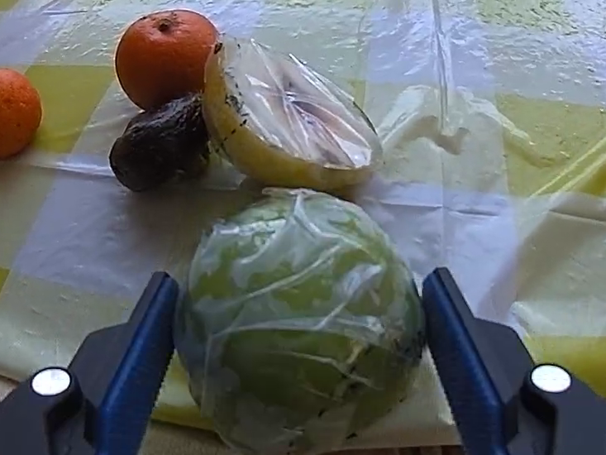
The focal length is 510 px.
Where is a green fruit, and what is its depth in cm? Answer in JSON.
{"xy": [303, 318], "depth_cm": 9.1}
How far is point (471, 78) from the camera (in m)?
0.214
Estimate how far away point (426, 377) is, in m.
0.127
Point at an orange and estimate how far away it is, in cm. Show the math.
Position in the image: (164, 50)
Opposite edges: (116, 74), (217, 37)
Size in the image = √((217 − 116)² + (74 − 37)²) = 108 px
Actual size ≈ 4.2 cm
Distance = focal length × actual size ÷ size in the image = 510 × 4.2 ÷ 108 = 19.8 cm
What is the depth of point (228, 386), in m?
0.092
